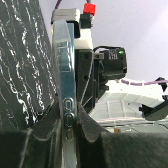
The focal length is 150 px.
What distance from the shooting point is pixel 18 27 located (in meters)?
0.46

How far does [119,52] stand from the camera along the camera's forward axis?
314mm

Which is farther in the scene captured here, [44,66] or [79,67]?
[44,66]

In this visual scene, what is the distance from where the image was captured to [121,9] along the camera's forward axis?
2.223ft

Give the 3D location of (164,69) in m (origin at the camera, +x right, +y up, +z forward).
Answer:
(0.391, 0.069, 0.769)

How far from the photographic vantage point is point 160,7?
2.184 ft

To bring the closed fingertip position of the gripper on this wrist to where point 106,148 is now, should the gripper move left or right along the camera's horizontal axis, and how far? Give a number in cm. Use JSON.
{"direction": "right", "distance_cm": 2.0}

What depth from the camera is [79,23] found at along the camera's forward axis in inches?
8.59

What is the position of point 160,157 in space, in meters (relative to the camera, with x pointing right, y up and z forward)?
(0.016, -0.015, 0.032)

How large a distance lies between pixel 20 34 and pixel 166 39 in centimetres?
62.5

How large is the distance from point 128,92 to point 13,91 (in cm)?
30.3

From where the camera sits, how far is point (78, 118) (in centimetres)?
9.7

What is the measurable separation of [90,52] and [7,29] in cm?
30.1

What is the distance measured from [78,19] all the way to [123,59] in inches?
5.31

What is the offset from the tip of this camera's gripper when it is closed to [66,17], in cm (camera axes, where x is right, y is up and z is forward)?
(-0.9, 11.3, 6.3)

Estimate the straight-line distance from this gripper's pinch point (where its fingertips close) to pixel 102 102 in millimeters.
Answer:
390

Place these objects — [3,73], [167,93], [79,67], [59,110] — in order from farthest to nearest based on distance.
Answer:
[167,93]
[3,73]
[79,67]
[59,110]

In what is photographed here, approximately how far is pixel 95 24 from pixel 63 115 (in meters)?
0.68

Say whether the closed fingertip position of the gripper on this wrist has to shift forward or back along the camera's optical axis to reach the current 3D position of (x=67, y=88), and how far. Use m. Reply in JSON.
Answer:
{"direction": "back", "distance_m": 0.057}

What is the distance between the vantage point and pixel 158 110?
445 mm

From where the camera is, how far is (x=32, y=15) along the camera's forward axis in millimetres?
579

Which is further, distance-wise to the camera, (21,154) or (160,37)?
(160,37)

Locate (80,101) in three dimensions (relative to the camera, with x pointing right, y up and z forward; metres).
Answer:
(-0.005, -0.025, 0.216)

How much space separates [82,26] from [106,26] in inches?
20.57

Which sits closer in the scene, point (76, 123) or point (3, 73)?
point (76, 123)

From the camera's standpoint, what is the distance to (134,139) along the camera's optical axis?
3.4 cm

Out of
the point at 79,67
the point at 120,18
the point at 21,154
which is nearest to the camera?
the point at 21,154
